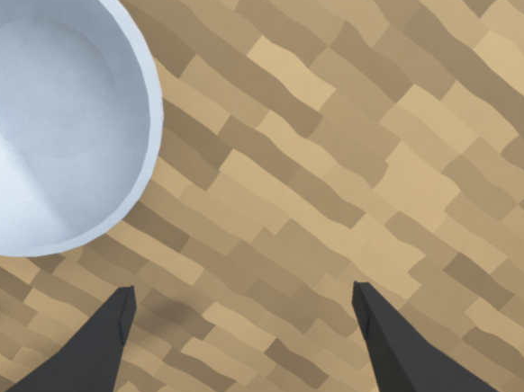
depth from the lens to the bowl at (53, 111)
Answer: ~6.2 inches
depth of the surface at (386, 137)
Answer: ~6.6 inches
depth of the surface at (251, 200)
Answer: ~6.9 inches
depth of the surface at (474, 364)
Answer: ~8.1 inches
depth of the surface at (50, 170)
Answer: ~6.4 inches
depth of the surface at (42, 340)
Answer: ~7.7 inches
